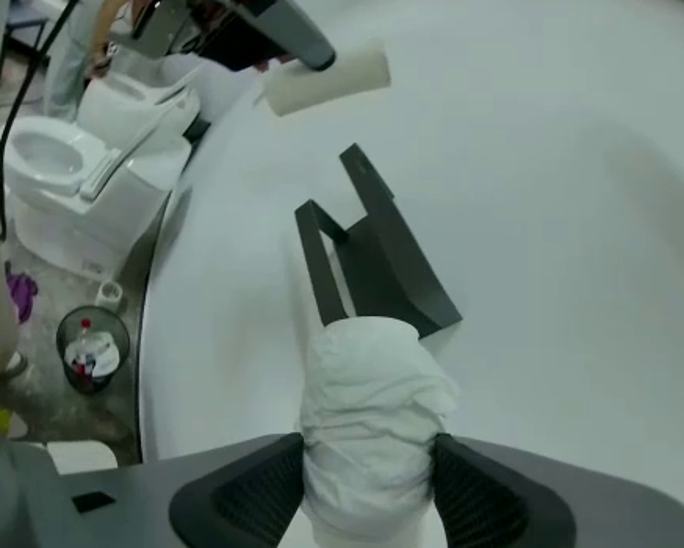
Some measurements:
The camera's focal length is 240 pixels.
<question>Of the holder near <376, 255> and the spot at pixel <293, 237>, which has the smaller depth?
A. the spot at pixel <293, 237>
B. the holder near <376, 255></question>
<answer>B. the holder near <376, 255></answer>
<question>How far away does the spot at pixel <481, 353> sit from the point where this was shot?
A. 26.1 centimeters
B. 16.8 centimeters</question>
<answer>B. 16.8 centimeters</answer>
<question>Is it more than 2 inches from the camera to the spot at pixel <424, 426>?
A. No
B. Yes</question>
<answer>B. Yes</answer>
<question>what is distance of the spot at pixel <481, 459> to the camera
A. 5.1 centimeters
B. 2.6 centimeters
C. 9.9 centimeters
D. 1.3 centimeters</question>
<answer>A. 5.1 centimeters</answer>
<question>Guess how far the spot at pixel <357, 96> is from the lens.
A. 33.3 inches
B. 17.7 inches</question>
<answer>B. 17.7 inches</answer>
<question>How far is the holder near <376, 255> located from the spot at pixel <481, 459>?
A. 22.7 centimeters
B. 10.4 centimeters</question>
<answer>A. 22.7 centimeters</answer>
